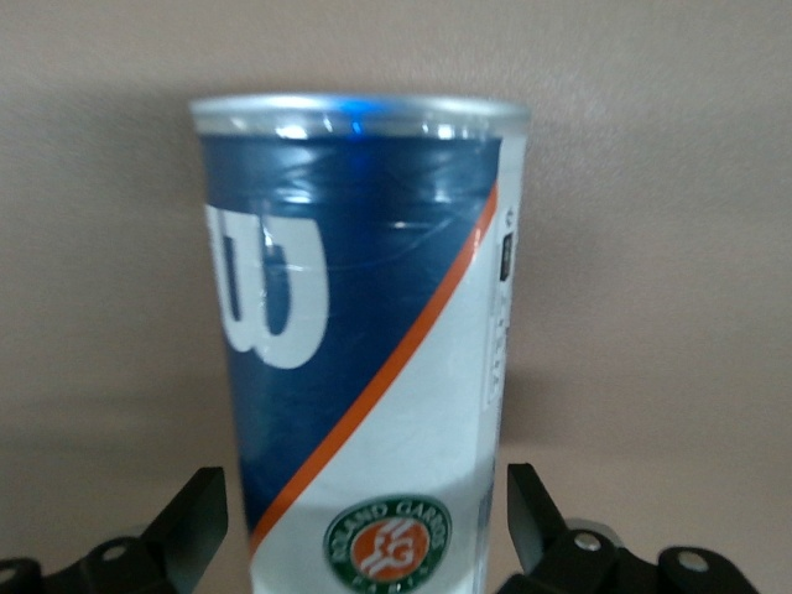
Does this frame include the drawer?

No.

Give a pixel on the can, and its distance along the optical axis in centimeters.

(x=371, y=371), 10.3 centimeters

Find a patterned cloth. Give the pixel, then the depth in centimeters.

I don't see any patterned cloth in this image.

